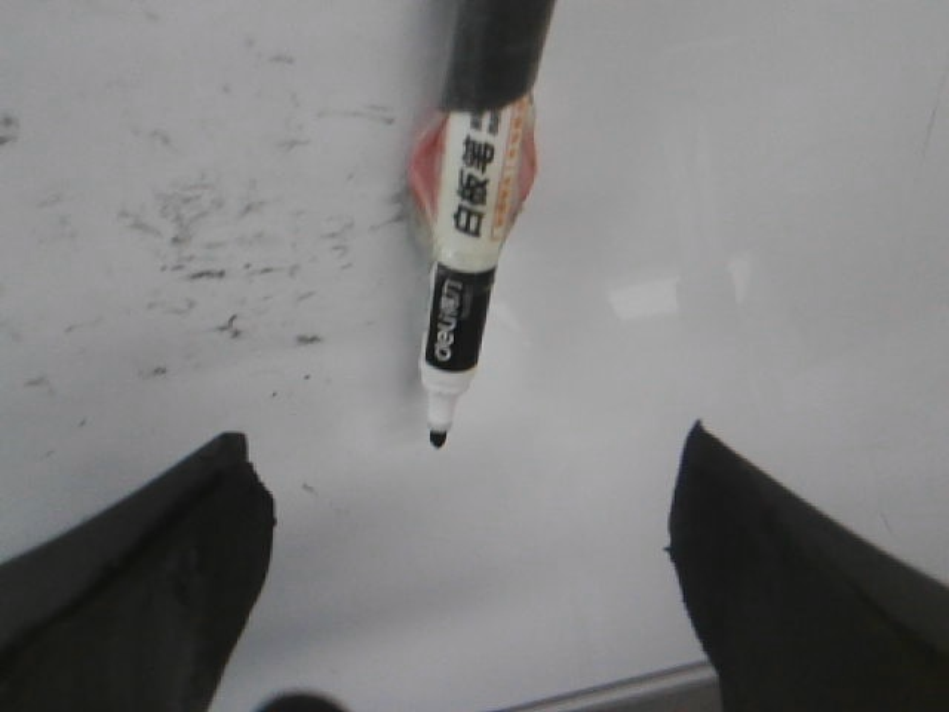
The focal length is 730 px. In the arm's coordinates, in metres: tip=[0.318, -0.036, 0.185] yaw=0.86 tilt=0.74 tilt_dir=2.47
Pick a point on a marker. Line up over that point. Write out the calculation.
Marker: at (472, 166)
Spot straight below the gripper: (471, 581)
Gap right in the image ≈ -0.002 m
Gap up in the image ≈ 0.072 m
Image right, in the arm's axes = (cos(yaw), sin(yaw)) = (cos(0.86), sin(0.86)) = (0.652, 0.758)
Image up, in the arm's axes = (-sin(yaw), cos(yaw)) = (-0.758, 0.652)
Move = gap right × image right + gap up × image up = -0.002 × (0.652, 0.758) + 0.072 × (-0.758, 0.652) = (-0.056, 0.045) m
New position = tip + move = (0.318, -0.036) + (-0.056, 0.045) = (0.262, 0.009) m
Distance to move = √((-0.056)² + 0.045²) = 0.072 m
Lined up already (within 0.02 m)? 0.072 ≥ 0.02, so no
